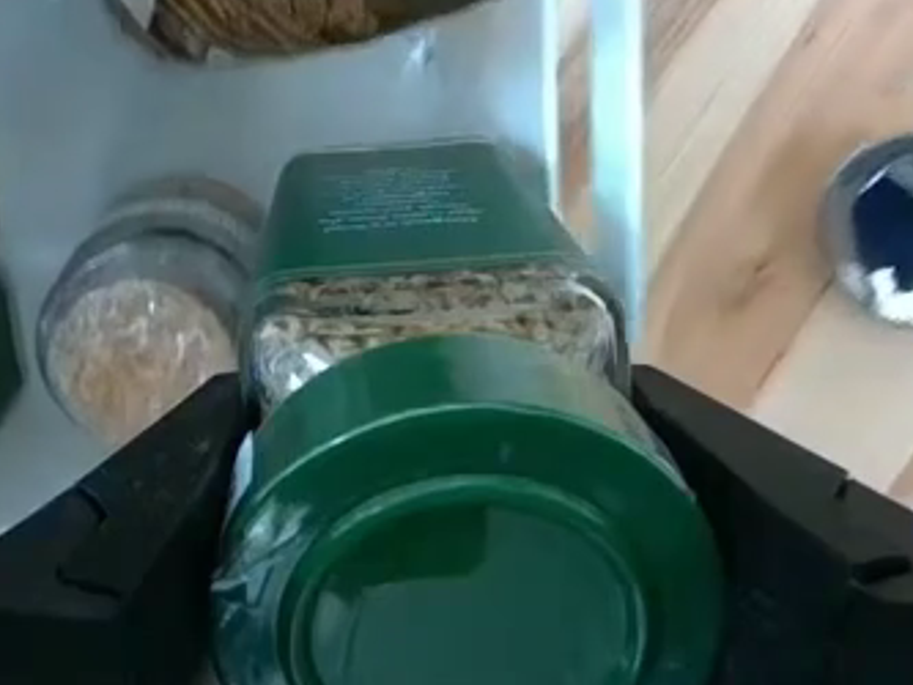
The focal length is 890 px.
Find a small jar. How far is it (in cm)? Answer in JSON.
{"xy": [141, 310], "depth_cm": 15.1}
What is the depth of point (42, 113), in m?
0.193
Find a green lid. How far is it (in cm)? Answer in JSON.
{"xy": [464, 587], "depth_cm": 7.1}
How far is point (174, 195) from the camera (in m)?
0.190
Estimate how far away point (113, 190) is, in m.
0.197
